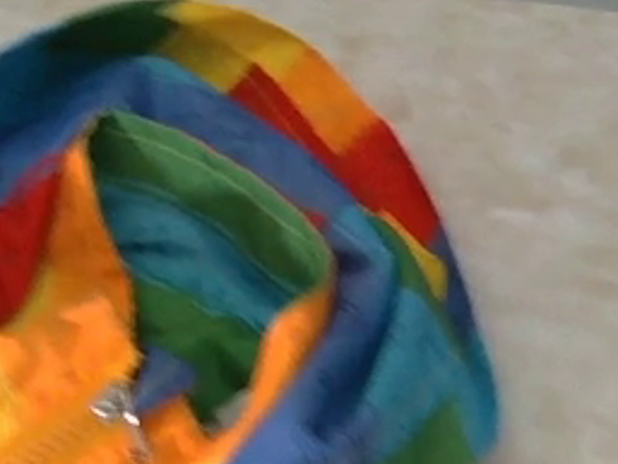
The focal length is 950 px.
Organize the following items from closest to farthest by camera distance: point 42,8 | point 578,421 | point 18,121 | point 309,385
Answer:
1. point 309,385
2. point 578,421
3. point 18,121
4. point 42,8

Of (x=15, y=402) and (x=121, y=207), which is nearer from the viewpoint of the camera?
(x=15, y=402)

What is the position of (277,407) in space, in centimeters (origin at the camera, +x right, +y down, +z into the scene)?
(-0.8, 4.7, 25.6)

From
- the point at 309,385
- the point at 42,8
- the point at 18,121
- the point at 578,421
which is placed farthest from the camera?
the point at 42,8

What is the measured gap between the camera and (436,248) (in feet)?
1.187

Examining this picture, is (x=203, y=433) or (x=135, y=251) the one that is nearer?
(x=203, y=433)

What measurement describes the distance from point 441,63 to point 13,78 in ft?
0.609

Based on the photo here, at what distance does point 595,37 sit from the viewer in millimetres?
440

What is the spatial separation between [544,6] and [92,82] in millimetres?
218

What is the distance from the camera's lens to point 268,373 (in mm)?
268

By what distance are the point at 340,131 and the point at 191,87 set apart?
0.063m

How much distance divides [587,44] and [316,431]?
0.266 metres

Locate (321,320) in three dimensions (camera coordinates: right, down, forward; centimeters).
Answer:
(0.4, 2.6, 27.5)

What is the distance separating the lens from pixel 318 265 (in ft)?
0.964

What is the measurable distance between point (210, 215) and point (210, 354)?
0.164ft

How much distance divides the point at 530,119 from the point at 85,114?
0.188 m

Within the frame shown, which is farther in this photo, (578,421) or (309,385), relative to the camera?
(578,421)

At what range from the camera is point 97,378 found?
0.929ft

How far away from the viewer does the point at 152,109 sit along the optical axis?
1.248 feet

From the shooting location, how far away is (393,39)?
449 mm

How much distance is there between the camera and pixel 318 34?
0.453 m

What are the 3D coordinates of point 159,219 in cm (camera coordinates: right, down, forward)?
(-5.4, -0.4, 35.6)

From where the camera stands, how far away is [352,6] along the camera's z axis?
46.4 centimetres
